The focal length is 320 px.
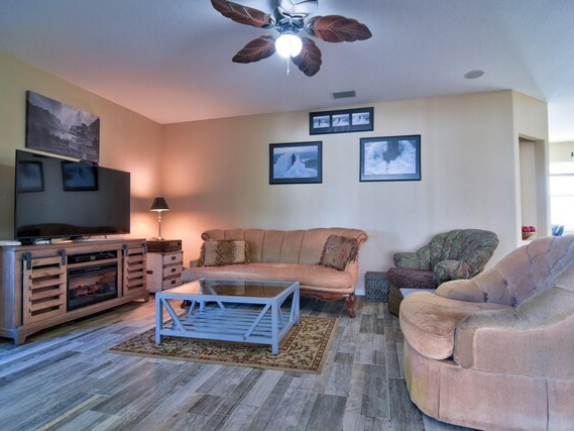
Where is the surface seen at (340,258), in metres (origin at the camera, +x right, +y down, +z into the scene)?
(0.61, 0.49, 3.58)

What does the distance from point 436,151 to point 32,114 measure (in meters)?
4.62

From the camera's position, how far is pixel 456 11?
2.37 m

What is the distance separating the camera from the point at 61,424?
1561mm

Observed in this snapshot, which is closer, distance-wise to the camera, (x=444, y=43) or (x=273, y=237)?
(x=444, y=43)

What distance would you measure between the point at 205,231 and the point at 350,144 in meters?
2.44

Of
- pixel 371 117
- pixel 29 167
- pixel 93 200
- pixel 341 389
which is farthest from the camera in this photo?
pixel 371 117

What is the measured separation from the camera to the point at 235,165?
4898 millimetres

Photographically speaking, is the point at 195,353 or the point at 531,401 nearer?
the point at 531,401

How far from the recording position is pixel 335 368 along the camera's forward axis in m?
2.13

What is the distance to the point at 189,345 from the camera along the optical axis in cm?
256

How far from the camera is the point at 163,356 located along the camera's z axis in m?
2.34

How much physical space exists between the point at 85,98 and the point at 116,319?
2.62m

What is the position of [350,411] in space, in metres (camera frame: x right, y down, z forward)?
(0.33, 1.03, 1.65)

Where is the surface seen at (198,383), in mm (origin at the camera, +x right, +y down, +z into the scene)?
(-548, 1037, 1963)

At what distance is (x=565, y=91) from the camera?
384 centimetres

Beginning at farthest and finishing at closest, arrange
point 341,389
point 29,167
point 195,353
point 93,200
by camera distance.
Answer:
point 93,200 > point 29,167 > point 195,353 > point 341,389

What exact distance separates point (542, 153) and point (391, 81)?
8.03 feet

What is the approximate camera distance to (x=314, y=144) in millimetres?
4525

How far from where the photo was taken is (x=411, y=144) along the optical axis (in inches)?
164

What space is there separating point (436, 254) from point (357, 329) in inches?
58.7

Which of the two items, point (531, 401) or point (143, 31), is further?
point (143, 31)

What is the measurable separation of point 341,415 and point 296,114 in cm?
392
